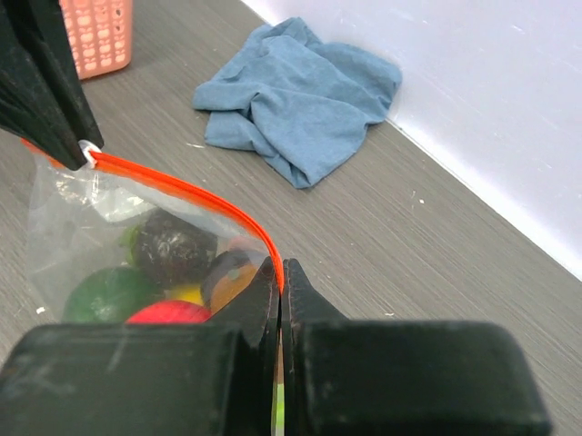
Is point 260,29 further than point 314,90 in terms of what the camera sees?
Yes

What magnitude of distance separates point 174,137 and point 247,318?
1.504 feet

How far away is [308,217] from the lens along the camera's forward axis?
1.600 ft

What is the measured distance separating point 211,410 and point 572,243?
2.385ft

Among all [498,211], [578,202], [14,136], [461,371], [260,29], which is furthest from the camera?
[260,29]

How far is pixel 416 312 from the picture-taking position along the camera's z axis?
0.456m

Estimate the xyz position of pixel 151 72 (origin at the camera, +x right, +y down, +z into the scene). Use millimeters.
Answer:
(-208, -232, 549)

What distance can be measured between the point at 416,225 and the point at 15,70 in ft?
1.643

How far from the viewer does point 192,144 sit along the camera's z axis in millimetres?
497

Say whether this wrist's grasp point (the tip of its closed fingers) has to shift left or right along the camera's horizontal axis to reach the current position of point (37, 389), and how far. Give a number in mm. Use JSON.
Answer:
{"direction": "left", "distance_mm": 20}

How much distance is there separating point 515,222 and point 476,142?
0.497 feet

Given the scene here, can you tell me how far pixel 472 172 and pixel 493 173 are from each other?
33mm

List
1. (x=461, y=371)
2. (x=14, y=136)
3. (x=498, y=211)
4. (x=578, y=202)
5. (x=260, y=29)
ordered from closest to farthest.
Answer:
(x=461, y=371)
(x=14, y=136)
(x=578, y=202)
(x=498, y=211)
(x=260, y=29)

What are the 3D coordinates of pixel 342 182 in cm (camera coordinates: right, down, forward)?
(8.5, -6.0, 53.9)

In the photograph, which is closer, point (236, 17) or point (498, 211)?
point (498, 211)

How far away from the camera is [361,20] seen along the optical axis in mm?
616

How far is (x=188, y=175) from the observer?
0.469m

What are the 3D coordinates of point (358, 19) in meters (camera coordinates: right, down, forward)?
(0.127, -0.354, 0.618)

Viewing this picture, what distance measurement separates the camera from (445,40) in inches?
21.56

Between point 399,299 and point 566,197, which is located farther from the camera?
point 566,197

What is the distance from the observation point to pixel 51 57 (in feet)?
0.529

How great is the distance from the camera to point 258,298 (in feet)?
0.320

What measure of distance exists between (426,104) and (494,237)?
0.831 ft

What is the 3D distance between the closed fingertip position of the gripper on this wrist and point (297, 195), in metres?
0.357

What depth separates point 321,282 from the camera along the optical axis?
441 millimetres

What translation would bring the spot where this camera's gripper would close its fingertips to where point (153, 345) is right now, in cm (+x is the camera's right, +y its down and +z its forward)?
(-1.0, -0.6, -11.6)

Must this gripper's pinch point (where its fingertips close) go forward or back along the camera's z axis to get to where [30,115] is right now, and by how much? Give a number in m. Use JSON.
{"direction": "forward", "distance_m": 0.023}
